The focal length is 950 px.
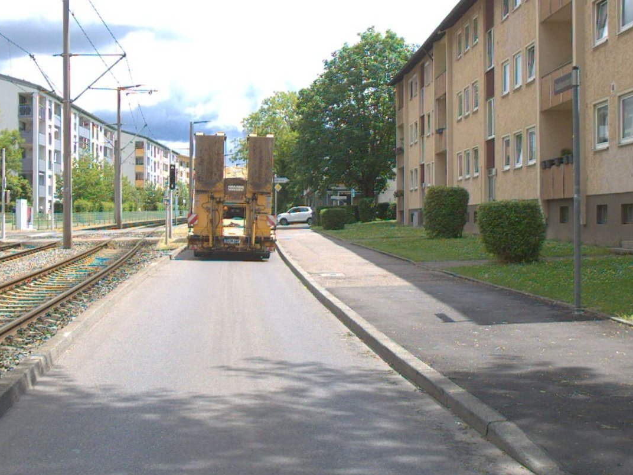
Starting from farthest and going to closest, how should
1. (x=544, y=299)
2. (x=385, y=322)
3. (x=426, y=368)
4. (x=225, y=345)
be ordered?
(x=544, y=299) > (x=385, y=322) > (x=225, y=345) > (x=426, y=368)

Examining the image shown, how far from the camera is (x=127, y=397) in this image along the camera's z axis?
7.46 metres

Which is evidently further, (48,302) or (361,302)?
(48,302)

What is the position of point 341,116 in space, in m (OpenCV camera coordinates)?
(1.73, -8.25, 68.41)

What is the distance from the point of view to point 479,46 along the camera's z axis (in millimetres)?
41674

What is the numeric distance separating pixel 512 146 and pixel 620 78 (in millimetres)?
10928

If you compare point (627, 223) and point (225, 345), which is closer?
point (225, 345)

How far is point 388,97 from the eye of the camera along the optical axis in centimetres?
6841

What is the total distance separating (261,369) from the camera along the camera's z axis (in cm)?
883

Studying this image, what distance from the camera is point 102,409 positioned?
22.5 feet

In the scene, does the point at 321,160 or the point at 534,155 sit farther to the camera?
the point at 321,160

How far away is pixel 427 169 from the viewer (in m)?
55.7

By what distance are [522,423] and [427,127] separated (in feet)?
164

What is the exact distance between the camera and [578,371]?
27.1 ft

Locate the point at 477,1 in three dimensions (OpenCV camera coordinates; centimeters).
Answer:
(695, -977, 4180)

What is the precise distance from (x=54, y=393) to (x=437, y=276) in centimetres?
1236

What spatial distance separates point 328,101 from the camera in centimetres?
7227

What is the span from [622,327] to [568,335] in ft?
2.71

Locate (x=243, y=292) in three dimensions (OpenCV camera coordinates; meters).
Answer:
(-1.32, 0.93, 17.17)

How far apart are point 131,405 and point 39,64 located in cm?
3107

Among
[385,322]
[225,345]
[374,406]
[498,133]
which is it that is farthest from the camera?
[498,133]

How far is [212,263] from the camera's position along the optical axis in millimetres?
25878

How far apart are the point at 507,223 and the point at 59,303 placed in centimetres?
971
